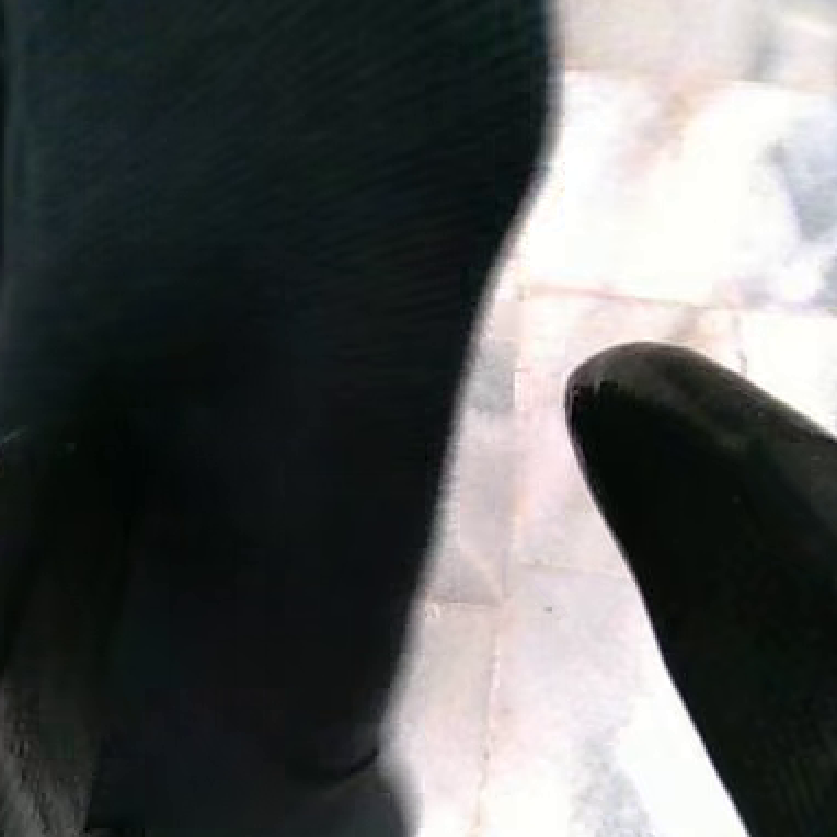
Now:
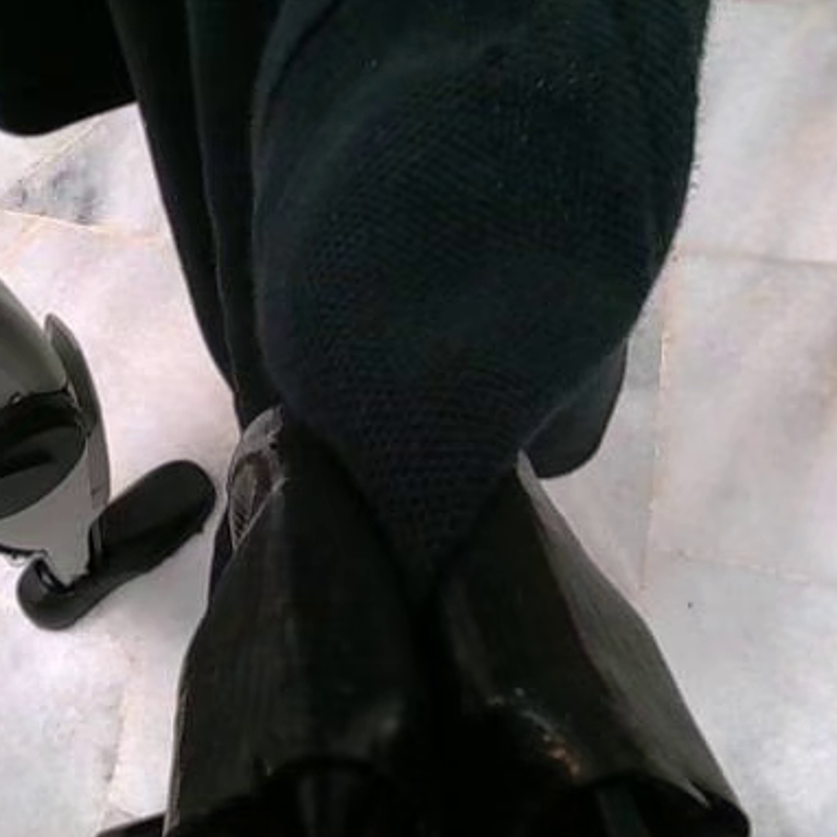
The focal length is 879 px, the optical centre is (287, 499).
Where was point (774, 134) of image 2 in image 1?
[604, 187]
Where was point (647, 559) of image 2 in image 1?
[508, 569]
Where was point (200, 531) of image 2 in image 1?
hidden
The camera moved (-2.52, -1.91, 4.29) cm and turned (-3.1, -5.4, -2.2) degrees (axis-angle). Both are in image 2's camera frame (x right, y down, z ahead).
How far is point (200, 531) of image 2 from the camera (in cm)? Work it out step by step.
Same point in image 1: hidden, so can't triangulate
Estimated depth ≈ 74.3 cm
